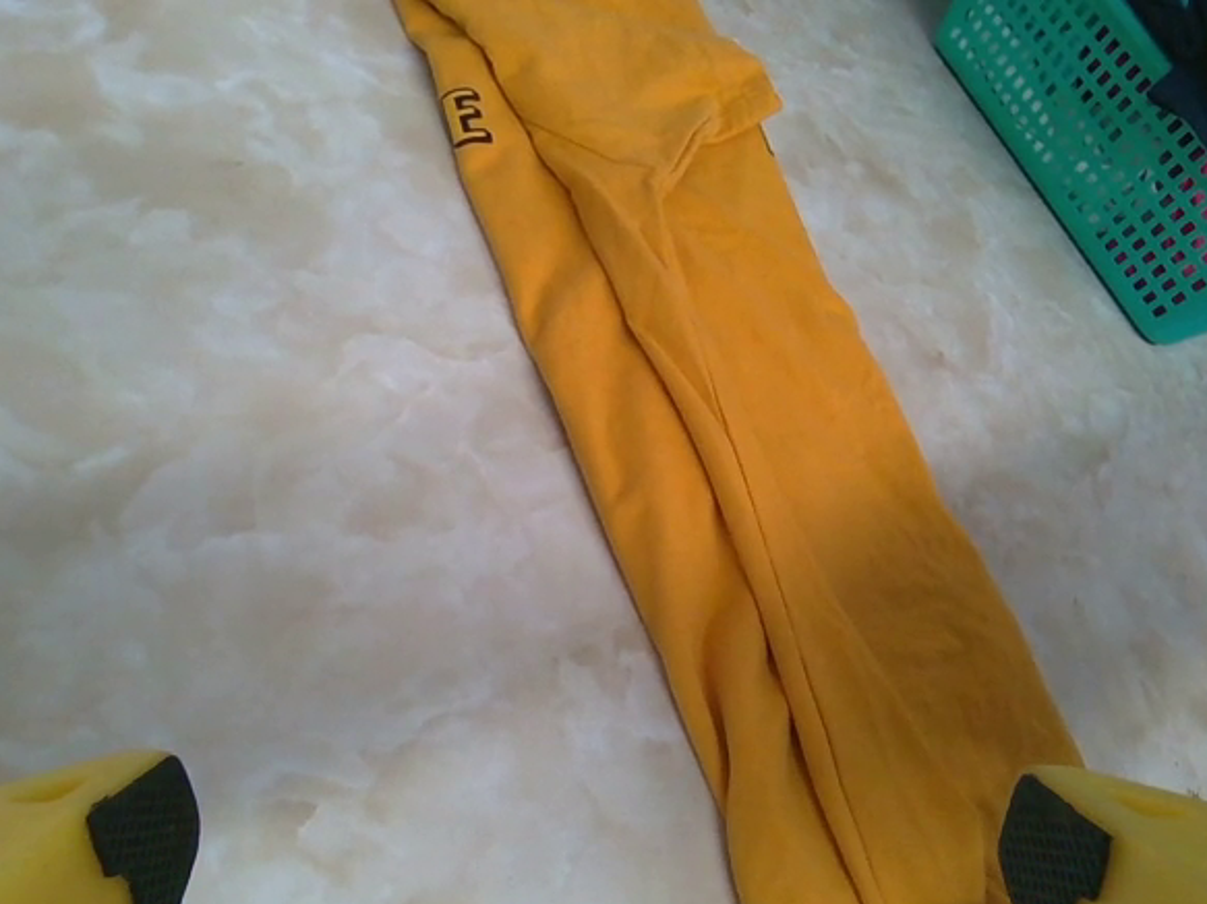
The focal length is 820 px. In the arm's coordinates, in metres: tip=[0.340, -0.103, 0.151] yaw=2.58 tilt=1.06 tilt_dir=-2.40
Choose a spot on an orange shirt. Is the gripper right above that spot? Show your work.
Orange shirt: at (771, 478)
Going straight down, the gripper lands at: (356, 900)
Error right in the image ≈ 0.126 m
Error up in the image ≈ 0.148 m
Image right, in the arm's axes = (cos(yaw), sin(yaw)) = (cos(2.58), sin(2.58)) = (-0.846, 0.533)
Image up, in the arm's axes = (-sin(yaw), cos(yaw)) = (-0.533, -0.846)
Move = error right × image right + error up × image up = 0.126 × (-0.846, 0.533) + 0.148 × (-0.533, -0.846) = (-0.185, -0.058) m
New position = tip + move = (0.340, -0.103) + (-0.185, -0.058) = (0.155, -0.161) m
Length of the move = √((-0.185)² + (-0.058)²) = 0.194 m
Lined up (within 0.02 m)? 0.194 ≥ 0.02, so no
